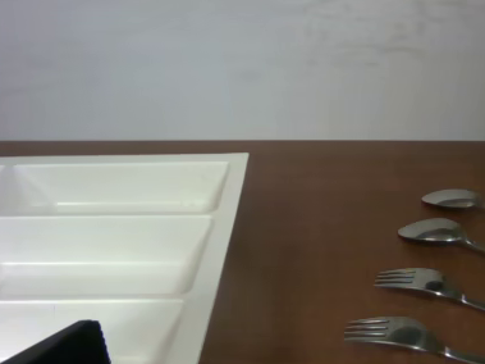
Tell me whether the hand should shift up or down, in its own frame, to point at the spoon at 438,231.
Go down.

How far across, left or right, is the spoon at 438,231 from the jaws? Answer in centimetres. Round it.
Should be 13 centimetres right.

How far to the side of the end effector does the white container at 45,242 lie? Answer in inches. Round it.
Best guess: 9 inches left.

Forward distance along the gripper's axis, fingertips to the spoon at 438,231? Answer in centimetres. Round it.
Approximately 28 centimetres.

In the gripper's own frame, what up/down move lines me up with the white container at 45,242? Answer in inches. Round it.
You'd move 5 inches down.

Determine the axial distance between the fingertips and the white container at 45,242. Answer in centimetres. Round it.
Still 25 centimetres.

